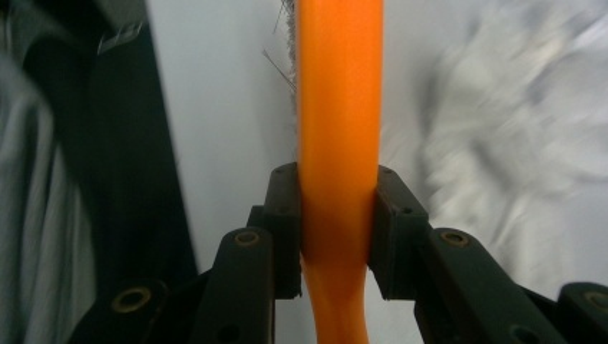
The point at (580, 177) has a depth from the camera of 17 centimeters.
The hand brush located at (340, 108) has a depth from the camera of 8 centimeters.
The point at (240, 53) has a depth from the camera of 22 centimeters.
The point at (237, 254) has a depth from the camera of 7 centimeters.
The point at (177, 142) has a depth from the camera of 21 centimeters.
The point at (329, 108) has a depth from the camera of 8 centimeters.
